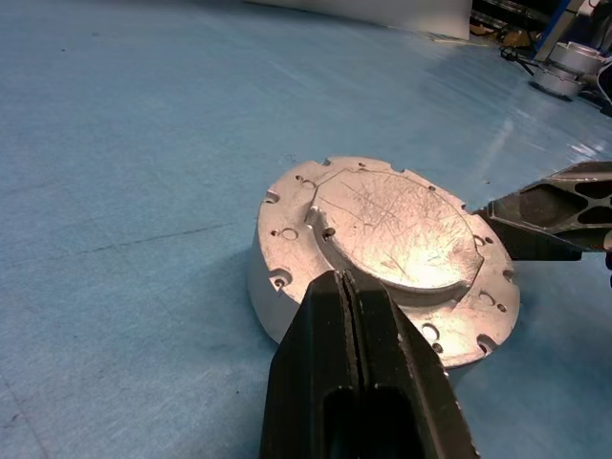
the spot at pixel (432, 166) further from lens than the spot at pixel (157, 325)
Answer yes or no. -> yes
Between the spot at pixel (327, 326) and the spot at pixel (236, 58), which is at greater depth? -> spot at pixel (236, 58)
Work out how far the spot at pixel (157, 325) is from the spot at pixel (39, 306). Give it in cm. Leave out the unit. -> 3.7
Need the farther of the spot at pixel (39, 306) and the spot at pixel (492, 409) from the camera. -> spot at pixel (492, 409)
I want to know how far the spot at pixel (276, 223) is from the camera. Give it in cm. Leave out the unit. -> 12.1
